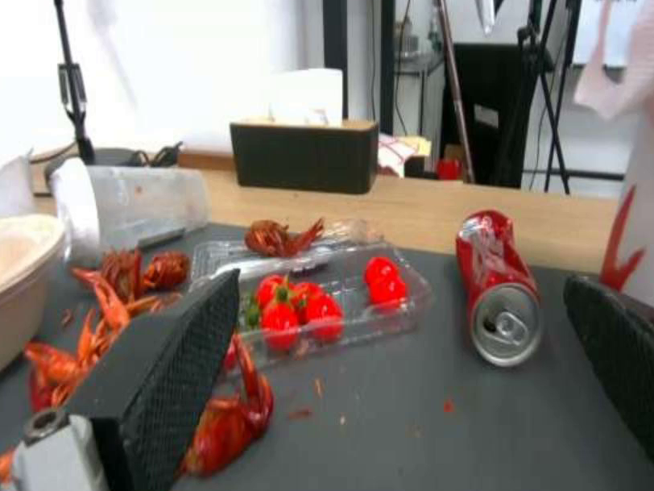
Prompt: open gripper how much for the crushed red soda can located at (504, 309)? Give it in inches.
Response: 2.0 in.

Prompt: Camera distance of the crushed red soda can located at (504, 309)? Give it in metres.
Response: 0.300 m.

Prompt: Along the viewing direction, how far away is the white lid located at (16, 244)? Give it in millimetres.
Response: 333 mm.

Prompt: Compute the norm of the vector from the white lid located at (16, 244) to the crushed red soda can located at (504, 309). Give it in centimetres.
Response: 40.9 cm.

